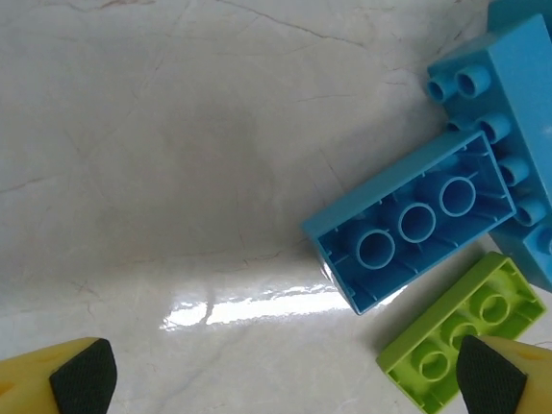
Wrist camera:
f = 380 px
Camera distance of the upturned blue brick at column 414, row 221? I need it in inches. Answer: 4.9in
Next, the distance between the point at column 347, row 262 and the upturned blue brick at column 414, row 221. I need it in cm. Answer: 2.6cm
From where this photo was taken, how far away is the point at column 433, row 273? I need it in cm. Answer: 14.9cm
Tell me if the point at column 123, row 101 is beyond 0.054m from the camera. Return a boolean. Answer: true
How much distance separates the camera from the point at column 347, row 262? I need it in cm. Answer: 12.8cm
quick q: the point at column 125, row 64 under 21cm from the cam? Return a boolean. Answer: true
